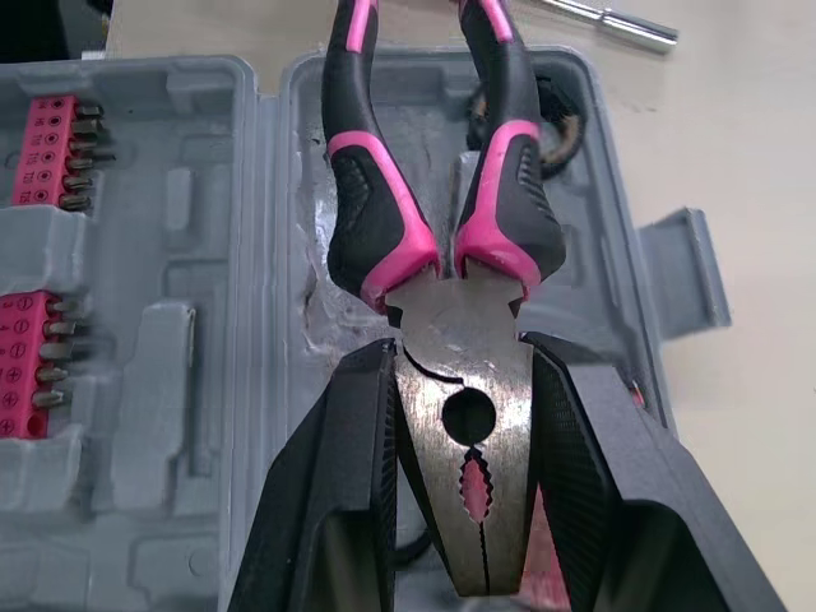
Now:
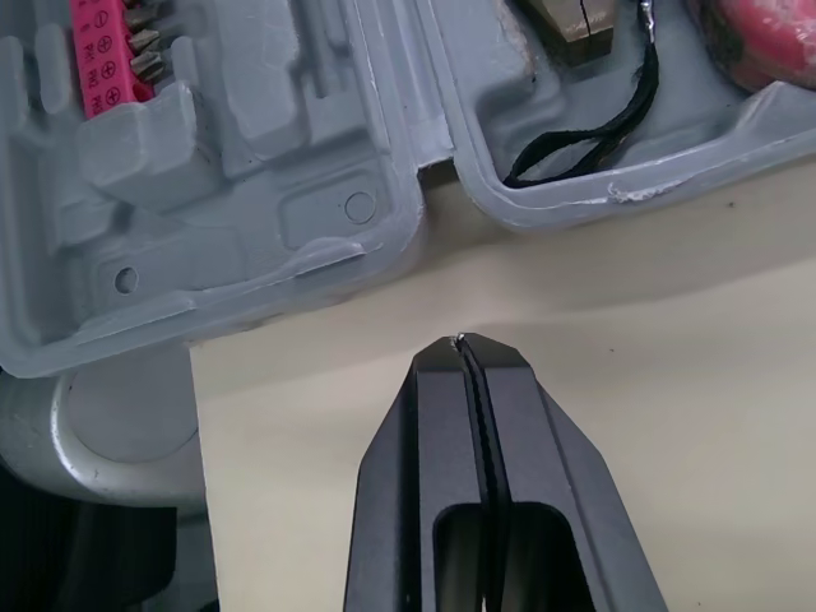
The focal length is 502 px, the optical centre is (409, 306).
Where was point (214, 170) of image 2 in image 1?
[82, 509]
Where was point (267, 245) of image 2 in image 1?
[112, 583]
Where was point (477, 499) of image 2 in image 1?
out of view
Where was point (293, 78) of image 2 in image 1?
[171, 465]
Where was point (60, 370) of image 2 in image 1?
out of view
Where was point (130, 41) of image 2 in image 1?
[39, 375]
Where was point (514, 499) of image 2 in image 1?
on the gripper
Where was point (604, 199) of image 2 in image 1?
out of view
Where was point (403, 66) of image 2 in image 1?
[252, 492]
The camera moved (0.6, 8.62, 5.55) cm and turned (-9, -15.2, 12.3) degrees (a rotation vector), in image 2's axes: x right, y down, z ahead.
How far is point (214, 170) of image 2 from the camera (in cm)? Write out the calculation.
Same point in image 1: (82, 509)
Lens distortion: small
With the camera's turn undone = (82, 509) rotated by (9, 15.2, -12.3) degrees = (291, 447)
Disparity in y = 447 - 170 = 277 px
Pixels from centre = 447 - 306 = 141 px
Depth = (focal length × move down - pixels from centre × move ahead) / disparity = (502 × 8.62 - 141 × 5.55) / 277 = (4327.24 - 782.55) / 277 = 3544.69 / 277 = 12.8 cm
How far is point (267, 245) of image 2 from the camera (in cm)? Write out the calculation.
Same point in image 1: (112, 583)
Lens distortion: small
With the camera's turn undone = (112, 583) rotated by (9, 15.2, -12.3) degrees = (329, 502)
Disparity in y = 502 - 245 = 257 px
Pixels from centre = 502 - 306 = 196 px
Depth = (focal length × move down - pixels from centre × move ahead) / disparity = (502 × 8.62 - 196 × 5.55) / 257 = (4327.24 - 1087.8) / 257 = 3239.44 / 257 = 12.6 cm
